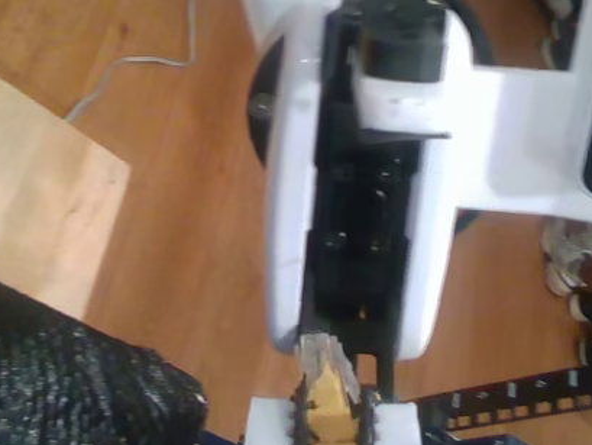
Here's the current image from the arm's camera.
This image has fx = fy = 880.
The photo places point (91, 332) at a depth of 2.0 feet.
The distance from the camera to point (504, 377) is 9.1 feet.
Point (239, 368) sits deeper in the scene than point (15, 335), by 4.7 feet.
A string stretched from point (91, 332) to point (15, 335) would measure 0.2 feet.
